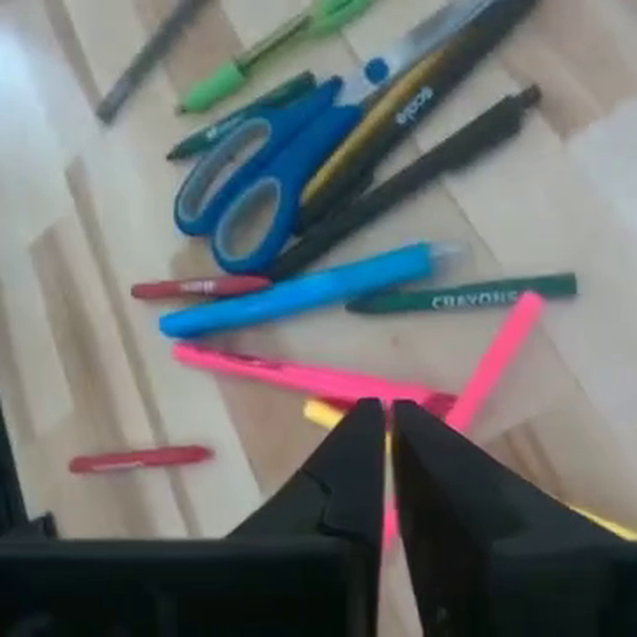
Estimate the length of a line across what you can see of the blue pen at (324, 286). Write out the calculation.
Real size ≈ 13.6 cm
Opposite edges: (165, 332), (459, 249)
Size in the image = √((459 - 165)² + (332 - 249)²) = 305 px
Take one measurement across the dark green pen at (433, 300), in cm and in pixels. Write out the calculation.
Real size ≈ 8.6 cm
Opposite edges: (349, 310), (576, 284)
Size in the image = √((576 - 349)² + (310 - 284)²) = 228 px
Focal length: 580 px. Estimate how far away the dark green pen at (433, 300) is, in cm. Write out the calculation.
Depth = focal length × real size / size in the image = 580 × 8.6 / 228 = 21.9 cm
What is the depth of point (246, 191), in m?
0.262
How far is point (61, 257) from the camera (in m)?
0.330
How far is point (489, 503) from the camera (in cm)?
6.6
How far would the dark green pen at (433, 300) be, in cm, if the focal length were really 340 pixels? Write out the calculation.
Depth = focal length × real size / size in the image = 340 × 8.6 / 228 = 12.8 cm
